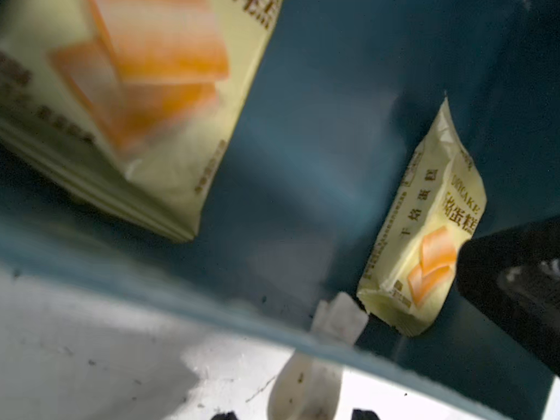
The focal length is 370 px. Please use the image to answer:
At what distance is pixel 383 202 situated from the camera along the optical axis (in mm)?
137

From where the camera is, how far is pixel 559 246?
0.08m

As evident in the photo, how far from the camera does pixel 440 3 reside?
0.455 ft

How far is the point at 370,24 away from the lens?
0.12m

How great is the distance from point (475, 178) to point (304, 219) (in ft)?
0.24

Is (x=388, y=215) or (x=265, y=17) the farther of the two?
(x=388, y=215)

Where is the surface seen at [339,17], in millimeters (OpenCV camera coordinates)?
(17, -52, 108)

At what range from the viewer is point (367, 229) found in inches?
5.26

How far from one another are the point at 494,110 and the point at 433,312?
90 mm

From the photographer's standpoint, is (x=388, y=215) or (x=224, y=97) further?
(x=388, y=215)

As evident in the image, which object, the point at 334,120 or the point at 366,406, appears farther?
the point at 366,406

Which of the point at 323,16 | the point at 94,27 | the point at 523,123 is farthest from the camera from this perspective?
the point at 523,123

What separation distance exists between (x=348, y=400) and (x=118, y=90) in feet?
0.48

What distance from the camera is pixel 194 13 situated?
6.9 cm

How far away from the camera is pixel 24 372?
0.08m

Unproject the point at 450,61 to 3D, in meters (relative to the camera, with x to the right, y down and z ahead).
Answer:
(0.070, -0.057, 0.151)

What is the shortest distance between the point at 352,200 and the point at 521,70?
10.7cm

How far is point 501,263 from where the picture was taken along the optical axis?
87mm

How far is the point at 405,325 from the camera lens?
0.470 feet

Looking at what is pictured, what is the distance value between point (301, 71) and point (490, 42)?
0.12 meters

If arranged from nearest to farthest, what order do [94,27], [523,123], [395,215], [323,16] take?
[94,27] → [323,16] → [395,215] → [523,123]

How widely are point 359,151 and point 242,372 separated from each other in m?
0.08

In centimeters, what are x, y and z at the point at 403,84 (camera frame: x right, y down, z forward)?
(4.5, -4.2, 13.4)
